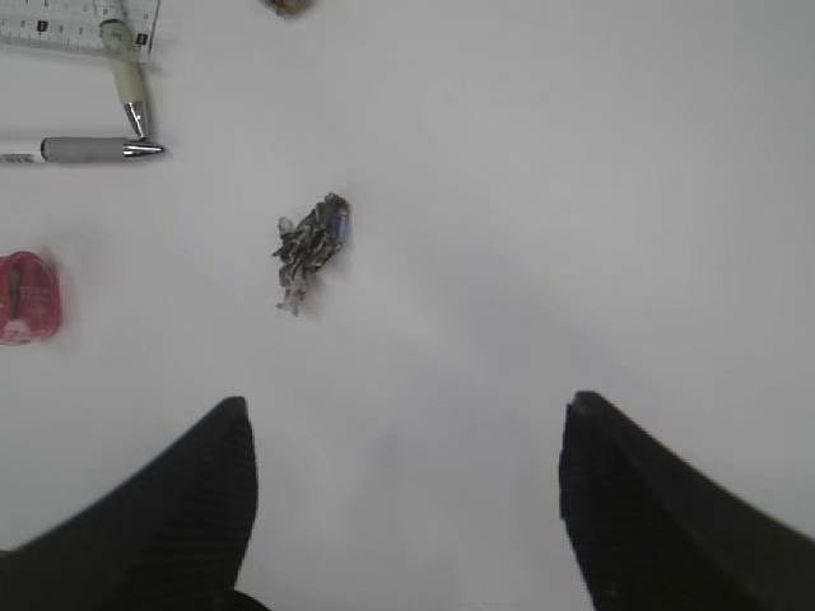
Q: Is the grey paper scrap to the gripper's left or to its right?
A: left
Q: Robot self-check: advance 300 mm in gripper direction; still short of the grey paper scrap? (yes/no)
A: no
